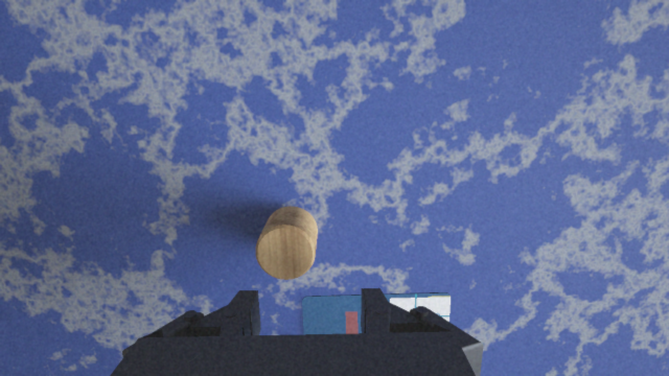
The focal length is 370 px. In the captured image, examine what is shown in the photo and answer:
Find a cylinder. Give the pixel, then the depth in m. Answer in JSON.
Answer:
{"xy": [287, 243], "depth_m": 0.170}

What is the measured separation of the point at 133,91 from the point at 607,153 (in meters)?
0.244

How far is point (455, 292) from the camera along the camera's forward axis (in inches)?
8.31

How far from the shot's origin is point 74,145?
7.38 inches

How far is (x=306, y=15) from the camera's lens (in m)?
0.172

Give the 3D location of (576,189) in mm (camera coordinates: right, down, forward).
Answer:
(129, 1, 195)

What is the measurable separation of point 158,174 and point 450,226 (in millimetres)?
159

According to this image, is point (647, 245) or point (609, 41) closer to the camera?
point (609, 41)

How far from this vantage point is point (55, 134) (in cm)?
18.6

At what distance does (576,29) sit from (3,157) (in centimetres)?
29.3

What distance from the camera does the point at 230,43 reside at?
17.5cm

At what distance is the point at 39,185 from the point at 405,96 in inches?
7.74

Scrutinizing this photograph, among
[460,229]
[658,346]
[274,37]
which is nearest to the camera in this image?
[274,37]

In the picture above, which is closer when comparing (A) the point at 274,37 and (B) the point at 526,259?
(A) the point at 274,37

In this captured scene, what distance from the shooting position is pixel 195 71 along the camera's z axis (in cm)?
17.8

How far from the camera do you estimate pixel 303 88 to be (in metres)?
0.181

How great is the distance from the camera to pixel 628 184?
19.4cm

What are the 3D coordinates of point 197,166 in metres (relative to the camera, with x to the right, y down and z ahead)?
(-0.072, -0.011, 0.191)
